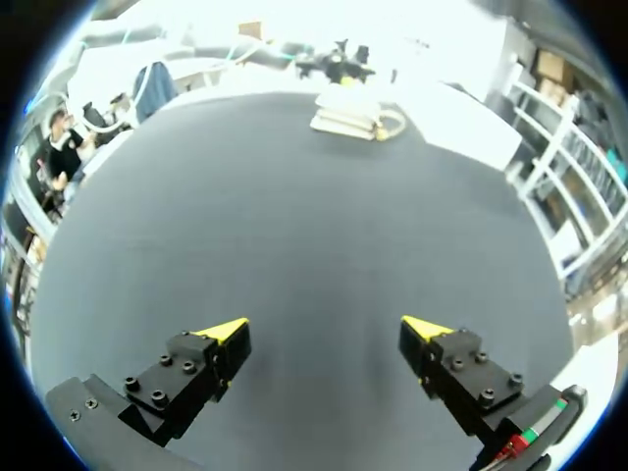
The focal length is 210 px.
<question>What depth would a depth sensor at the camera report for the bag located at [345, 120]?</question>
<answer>376 mm</answer>
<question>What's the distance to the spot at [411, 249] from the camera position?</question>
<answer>244 mm</answer>
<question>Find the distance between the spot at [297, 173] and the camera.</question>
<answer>302 mm</answer>
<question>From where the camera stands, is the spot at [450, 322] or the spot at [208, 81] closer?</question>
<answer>the spot at [450, 322]</answer>
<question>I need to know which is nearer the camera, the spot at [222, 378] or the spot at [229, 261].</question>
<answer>the spot at [222, 378]</answer>
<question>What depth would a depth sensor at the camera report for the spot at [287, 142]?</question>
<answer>355 mm</answer>
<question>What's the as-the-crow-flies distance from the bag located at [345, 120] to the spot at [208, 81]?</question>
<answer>2050 mm</answer>
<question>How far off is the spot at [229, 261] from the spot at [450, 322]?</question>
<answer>257 mm</answer>
